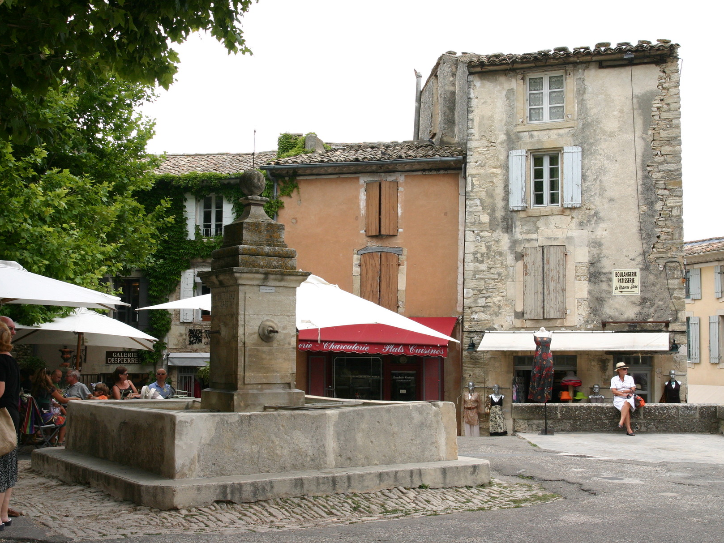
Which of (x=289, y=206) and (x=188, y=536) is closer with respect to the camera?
(x=188, y=536)

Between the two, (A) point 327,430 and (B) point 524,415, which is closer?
(A) point 327,430

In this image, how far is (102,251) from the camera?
1618 centimetres

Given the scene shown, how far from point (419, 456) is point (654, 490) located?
2263 millimetres

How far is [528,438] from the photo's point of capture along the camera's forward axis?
501 inches

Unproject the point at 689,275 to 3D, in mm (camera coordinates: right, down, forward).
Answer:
(13448, 184, 32750)

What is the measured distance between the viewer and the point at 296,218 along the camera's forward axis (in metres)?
24.4

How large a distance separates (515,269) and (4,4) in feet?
55.5

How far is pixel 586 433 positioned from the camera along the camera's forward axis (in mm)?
13700

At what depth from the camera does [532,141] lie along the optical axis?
73.7 ft

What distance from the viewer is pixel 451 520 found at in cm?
629

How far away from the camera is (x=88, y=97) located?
1901cm

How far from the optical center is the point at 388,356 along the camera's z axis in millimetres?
23230

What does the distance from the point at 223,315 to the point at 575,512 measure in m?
4.08

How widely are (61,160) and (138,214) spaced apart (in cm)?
223

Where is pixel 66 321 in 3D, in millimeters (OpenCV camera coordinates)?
(-4841, 815, 13167)

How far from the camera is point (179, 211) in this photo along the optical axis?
84.4 feet

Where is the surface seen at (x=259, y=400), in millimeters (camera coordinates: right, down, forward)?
(-1060, 1333, 8281)

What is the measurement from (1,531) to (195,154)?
2394cm

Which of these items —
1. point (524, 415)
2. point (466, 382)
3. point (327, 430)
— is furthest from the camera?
point (466, 382)

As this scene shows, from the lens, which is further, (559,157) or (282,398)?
(559,157)

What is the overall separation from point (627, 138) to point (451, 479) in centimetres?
1664

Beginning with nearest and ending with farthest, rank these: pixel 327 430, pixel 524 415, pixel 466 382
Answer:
pixel 327 430 → pixel 524 415 → pixel 466 382
